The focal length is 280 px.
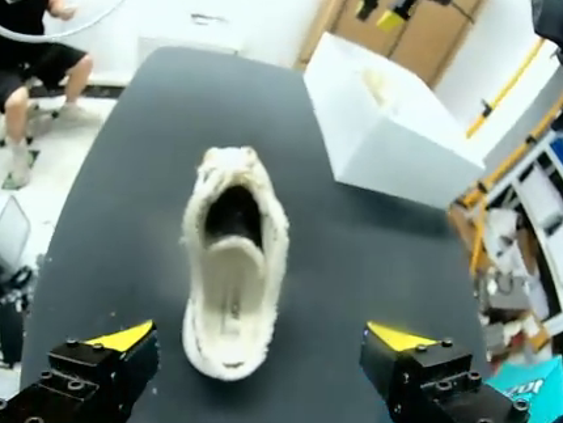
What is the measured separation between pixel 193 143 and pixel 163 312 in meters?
0.255

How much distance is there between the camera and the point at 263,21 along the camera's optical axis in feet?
3.996

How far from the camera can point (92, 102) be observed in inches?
52.72

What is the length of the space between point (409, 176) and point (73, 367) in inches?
19.57

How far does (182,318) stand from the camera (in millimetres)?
247

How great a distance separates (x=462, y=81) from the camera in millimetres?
1421

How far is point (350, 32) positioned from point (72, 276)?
1.438 m

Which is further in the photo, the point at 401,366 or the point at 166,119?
the point at 166,119

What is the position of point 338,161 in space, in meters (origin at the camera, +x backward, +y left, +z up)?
(-0.452, -0.095, 0.083)

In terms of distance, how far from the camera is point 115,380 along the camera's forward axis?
0.207ft

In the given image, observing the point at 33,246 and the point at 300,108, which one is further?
the point at 33,246

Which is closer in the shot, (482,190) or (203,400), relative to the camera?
(203,400)

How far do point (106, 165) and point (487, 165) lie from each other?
2.316 meters

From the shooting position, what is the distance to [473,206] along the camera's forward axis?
74.59 inches

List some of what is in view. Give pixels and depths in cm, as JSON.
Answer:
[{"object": "shoe", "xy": [231, 262], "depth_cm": 23.5}]

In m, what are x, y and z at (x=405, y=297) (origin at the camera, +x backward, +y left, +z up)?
(-0.361, -0.181, -0.121)

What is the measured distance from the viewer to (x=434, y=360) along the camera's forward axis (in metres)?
0.067

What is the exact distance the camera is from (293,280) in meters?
0.319
